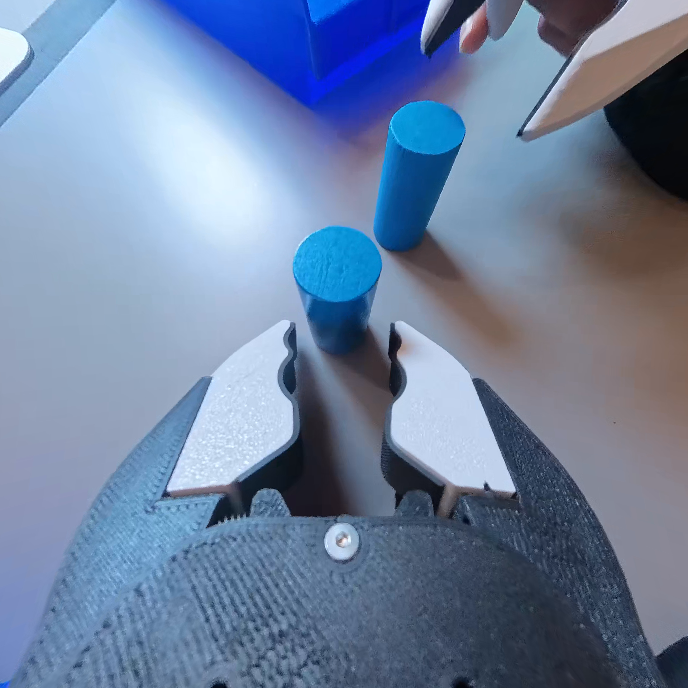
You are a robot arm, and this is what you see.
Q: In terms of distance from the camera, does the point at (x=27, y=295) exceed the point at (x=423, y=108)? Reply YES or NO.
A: YES
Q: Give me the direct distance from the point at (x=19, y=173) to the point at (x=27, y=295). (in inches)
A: roughly 4 inches
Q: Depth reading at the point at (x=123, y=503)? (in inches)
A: roughly 2 inches
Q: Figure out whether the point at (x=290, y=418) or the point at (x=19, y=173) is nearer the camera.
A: the point at (x=290, y=418)
